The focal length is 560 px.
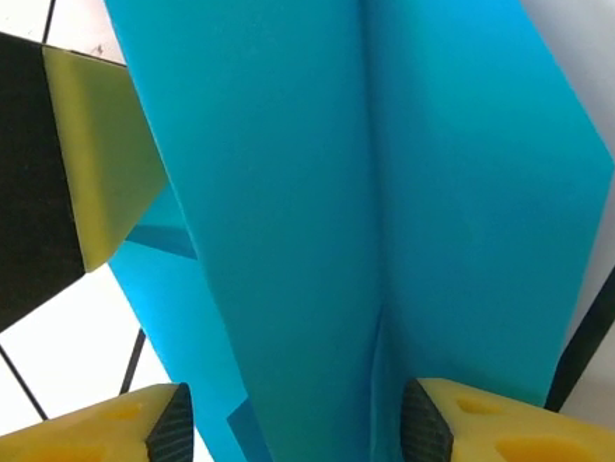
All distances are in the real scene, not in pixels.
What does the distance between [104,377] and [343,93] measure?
0.439ft

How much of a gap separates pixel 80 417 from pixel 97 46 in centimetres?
13.8

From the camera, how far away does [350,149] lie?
0.10 meters

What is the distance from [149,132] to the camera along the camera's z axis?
0.10 meters

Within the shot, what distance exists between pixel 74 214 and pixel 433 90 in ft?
0.20

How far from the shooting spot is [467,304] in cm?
9.7

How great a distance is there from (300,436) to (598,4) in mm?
86

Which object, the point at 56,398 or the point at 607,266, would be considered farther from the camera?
the point at 56,398

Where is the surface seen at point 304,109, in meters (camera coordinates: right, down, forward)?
(0.000, -0.019, 0.086)

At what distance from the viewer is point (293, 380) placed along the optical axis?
0.09m

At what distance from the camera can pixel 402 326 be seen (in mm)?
105

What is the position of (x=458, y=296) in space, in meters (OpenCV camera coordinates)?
(0.026, 0.011, 0.097)

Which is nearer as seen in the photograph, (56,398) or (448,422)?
(448,422)

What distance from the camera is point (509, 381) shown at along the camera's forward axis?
0.09 meters

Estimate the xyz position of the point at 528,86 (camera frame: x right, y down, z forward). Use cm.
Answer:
(3.4, -2.3, 8.6)

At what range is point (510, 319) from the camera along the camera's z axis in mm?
93

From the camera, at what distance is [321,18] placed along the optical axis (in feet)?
0.28

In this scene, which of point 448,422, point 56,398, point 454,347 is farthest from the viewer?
point 56,398

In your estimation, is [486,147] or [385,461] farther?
[385,461]

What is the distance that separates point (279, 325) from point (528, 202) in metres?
0.04

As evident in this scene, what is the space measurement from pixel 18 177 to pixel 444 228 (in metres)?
0.07

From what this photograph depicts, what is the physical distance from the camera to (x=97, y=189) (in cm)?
8.6

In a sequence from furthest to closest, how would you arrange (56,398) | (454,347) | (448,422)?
(56,398)
(454,347)
(448,422)
